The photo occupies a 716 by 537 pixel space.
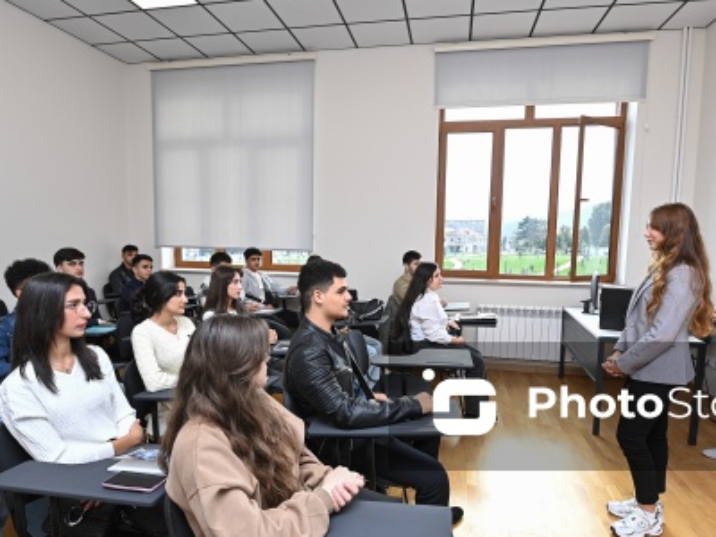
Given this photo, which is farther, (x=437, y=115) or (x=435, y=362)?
(x=437, y=115)

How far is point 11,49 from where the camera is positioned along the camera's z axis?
4.52 meters

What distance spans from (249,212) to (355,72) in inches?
77.3

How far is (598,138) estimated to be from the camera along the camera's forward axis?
5386 millimetres

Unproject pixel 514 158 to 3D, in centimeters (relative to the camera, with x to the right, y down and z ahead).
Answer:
(167, -118, 556)

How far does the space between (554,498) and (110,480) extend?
8.03ft

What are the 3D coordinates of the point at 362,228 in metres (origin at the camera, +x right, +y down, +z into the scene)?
(0.04, -0.45, 5.77)

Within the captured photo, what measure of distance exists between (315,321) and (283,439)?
0.77m

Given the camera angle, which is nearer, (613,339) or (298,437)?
(298,437)

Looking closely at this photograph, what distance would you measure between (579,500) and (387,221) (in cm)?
349

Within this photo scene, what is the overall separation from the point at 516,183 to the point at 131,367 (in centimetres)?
438

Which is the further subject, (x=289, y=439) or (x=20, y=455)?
(x=20, y=455)

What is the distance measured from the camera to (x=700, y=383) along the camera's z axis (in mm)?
3699

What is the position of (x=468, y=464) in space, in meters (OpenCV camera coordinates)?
(0.72, 1.28, 3.35)

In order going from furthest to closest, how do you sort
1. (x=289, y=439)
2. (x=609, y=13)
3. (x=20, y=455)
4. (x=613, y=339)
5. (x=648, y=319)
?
(x=609, y=13) > (x=613, y=339) > (x=648, y=319) > (x=20, y=455) > (x=289, y=439)

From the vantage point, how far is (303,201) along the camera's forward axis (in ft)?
19.2

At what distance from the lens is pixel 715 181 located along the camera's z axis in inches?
185

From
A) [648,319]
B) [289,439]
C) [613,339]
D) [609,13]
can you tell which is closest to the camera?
[289,439]

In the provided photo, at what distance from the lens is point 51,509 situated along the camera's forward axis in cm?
151

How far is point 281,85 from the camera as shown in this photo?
18.9ft

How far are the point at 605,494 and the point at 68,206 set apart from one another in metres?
5.35

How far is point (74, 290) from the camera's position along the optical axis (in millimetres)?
1906

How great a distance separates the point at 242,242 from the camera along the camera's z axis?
19.8 ft
